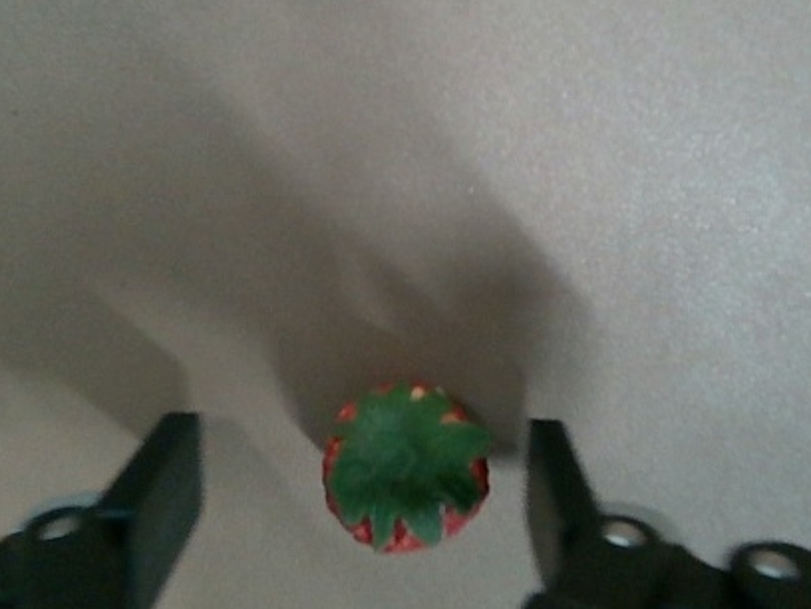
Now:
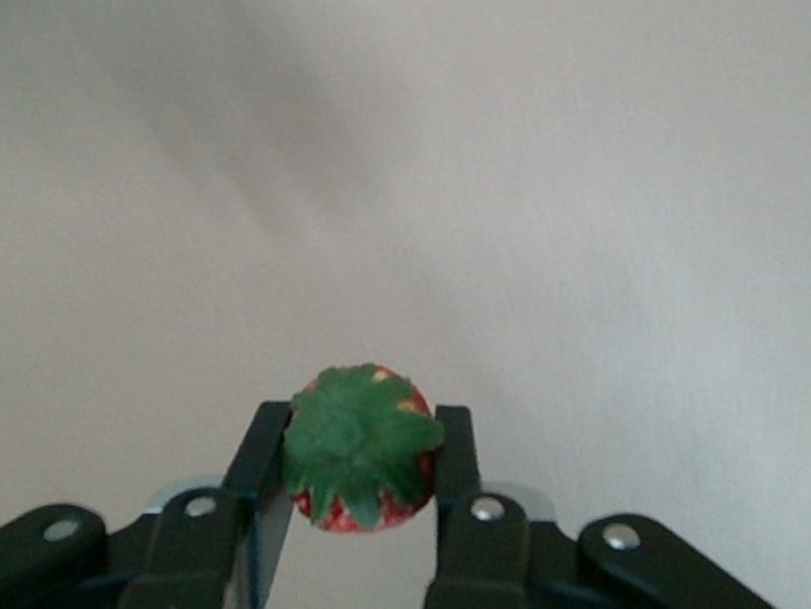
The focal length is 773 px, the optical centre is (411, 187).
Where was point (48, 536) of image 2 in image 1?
on the gripper
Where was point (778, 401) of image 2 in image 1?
out of view
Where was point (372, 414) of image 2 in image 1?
moved
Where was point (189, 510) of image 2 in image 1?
on the gripper
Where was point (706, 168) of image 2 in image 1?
out of view
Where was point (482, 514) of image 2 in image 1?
on the gripper
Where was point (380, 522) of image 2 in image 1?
moved
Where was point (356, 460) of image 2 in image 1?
moved
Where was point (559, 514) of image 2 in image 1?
out of view
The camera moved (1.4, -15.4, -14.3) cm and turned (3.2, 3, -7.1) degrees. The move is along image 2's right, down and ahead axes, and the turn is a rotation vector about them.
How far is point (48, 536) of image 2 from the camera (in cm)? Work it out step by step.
Same point in image 1: it moves with the camera, so can't triangulate
Estimated depth ≈ 10.7 cm
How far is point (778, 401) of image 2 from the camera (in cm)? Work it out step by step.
Same point in image 1: out of view, so can't triangulate
Estimated depth ≈ 27.5 cm
